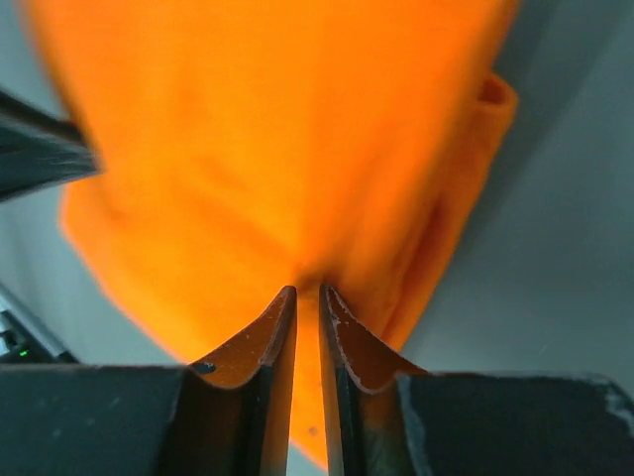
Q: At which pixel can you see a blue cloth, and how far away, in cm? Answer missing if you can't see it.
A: missing
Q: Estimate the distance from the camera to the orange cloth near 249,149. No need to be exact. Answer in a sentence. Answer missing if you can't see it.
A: The camera is 15 centimeters from the orange cloth near 249,149.
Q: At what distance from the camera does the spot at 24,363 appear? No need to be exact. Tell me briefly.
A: Around 48 centimeters.
